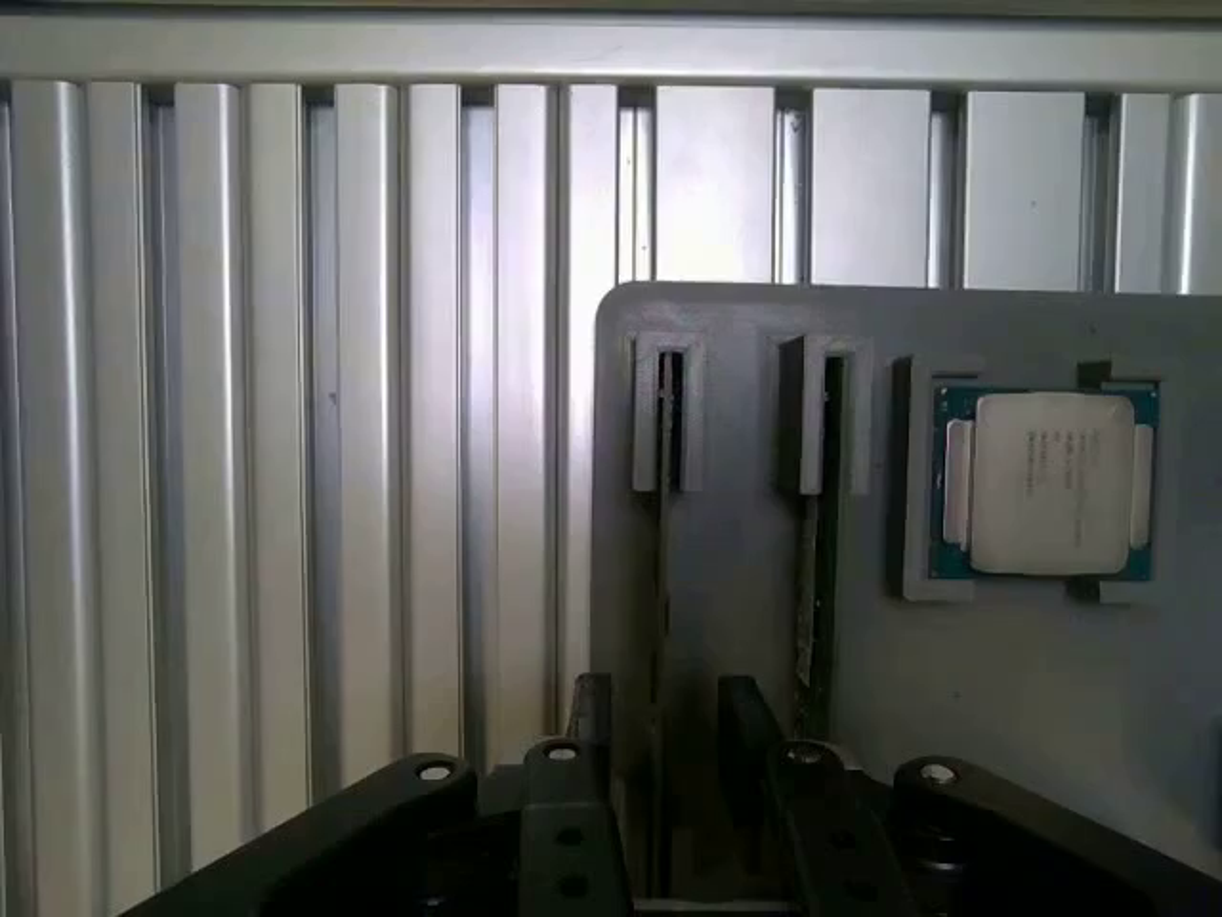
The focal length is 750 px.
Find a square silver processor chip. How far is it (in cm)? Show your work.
Position in the image: (1054, 449)
Endpoints: (1052, 392), (1052, 574)
Apparent size = 574 - 392 = 182 px
Actual size: about 4.2 cm
Depth = focal length * actual size / apparent size = 750 * 4.2 / 182 = 17.3 cm
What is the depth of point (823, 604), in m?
0.179
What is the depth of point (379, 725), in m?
0.198
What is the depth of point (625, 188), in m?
0.194
